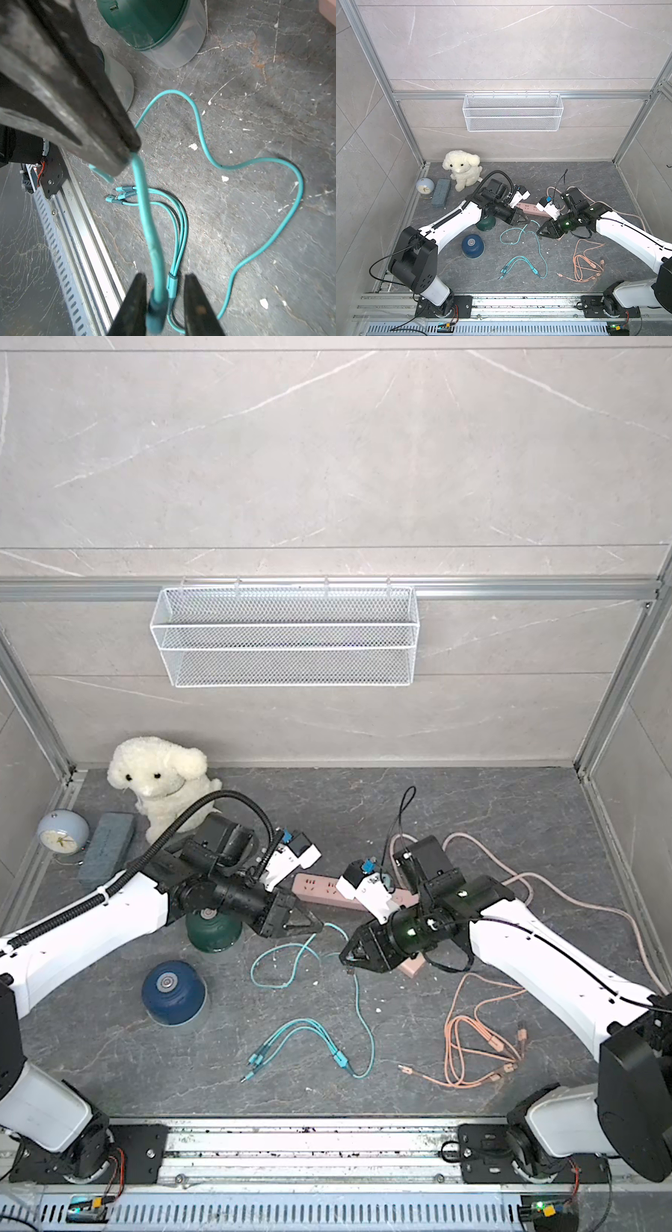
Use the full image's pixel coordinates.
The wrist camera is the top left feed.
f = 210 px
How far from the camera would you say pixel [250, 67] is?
~22.4cm

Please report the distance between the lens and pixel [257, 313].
~20.3cm

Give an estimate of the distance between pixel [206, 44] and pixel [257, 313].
~27.5cm

